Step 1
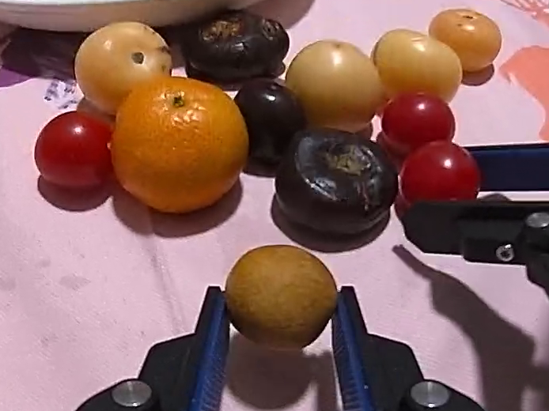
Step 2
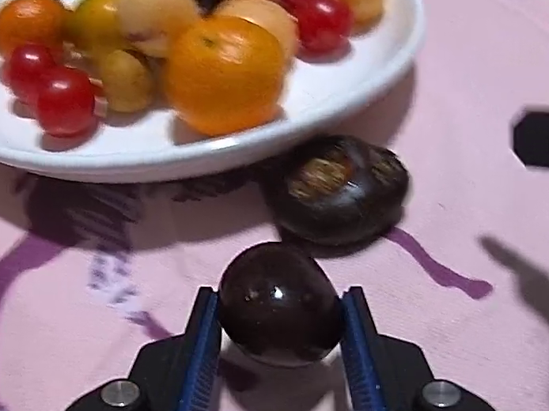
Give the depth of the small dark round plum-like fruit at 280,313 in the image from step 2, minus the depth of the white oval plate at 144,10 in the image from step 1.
-10 cm
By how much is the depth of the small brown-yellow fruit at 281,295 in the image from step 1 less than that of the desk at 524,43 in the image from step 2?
16 cm
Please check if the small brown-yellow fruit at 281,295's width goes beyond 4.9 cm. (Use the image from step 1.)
no
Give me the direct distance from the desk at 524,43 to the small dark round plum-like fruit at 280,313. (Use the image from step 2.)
25 cm
